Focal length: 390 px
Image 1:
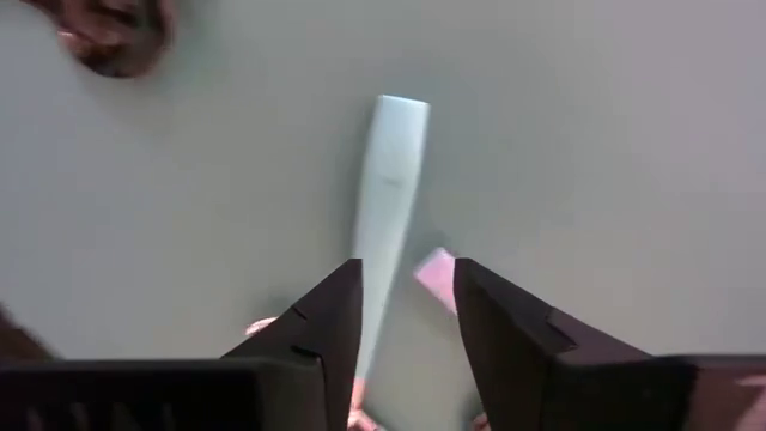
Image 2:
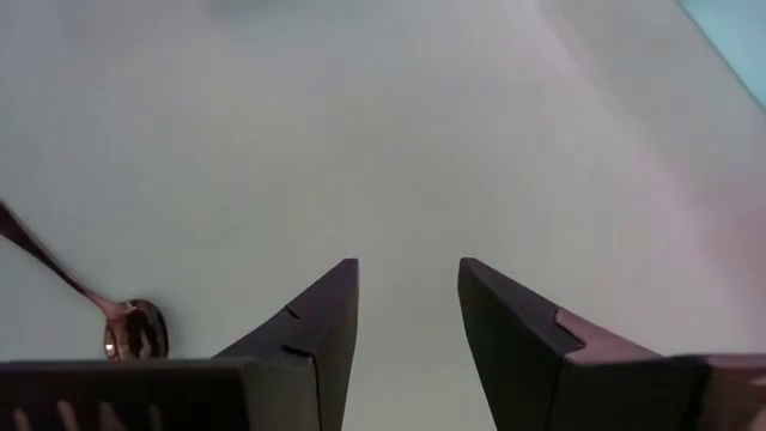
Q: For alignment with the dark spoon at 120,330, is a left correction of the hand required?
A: Yes.
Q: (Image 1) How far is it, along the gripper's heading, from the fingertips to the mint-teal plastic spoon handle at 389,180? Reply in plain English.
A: 0.042m in the pointing direction.
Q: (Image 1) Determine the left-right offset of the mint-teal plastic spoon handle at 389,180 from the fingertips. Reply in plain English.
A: Around 0.008m to the left.
